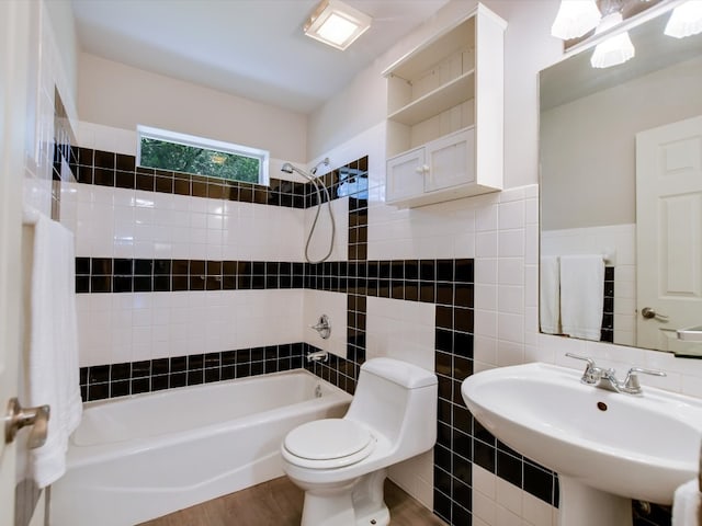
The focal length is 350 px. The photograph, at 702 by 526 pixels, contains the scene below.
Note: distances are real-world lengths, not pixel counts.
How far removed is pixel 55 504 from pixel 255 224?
6.10 ft

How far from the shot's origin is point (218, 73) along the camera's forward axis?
2355 millimetres

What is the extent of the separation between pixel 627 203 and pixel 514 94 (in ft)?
2.07

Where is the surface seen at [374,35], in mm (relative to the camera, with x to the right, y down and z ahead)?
(133, -1284, 1974)

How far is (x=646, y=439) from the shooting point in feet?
3.14

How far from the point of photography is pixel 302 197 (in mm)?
2930

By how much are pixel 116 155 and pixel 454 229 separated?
211 cm

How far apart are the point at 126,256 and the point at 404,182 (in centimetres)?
180

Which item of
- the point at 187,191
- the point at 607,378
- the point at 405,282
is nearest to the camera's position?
the point at 607,378

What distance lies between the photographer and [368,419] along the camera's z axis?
1829mm

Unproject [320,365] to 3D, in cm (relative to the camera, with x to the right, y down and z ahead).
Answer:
(-23, 77, 262)

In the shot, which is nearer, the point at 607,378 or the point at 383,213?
the point at 607,378

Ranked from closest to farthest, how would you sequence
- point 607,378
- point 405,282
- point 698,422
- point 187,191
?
point 698,422 → point 607,378 → point 405,282 → point 187,191

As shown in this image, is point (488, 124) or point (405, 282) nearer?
point (488, 124)

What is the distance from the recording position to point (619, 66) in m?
1.18

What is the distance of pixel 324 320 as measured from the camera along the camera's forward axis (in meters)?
2.58

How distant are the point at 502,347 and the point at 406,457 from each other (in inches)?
26.4

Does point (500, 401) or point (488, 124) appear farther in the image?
point (488, 124)

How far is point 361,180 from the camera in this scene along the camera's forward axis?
2.27 meters

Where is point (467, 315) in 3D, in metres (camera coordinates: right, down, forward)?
(0.53, 0.24, 1.60)

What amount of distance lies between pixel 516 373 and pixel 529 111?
1.03m

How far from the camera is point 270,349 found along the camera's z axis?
274 cm

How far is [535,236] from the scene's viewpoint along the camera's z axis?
136cm
